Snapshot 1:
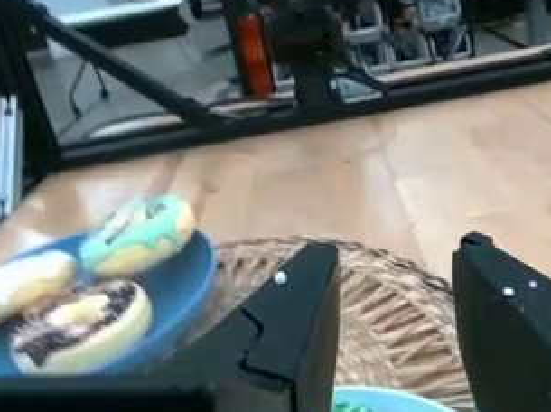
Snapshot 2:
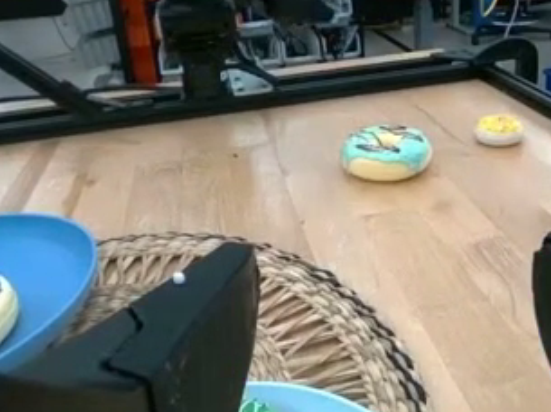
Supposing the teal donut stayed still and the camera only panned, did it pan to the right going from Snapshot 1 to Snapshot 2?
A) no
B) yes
A) no

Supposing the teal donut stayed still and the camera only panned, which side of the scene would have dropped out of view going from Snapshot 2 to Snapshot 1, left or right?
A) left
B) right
A) left

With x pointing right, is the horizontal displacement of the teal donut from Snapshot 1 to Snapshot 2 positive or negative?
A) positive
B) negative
A) positive

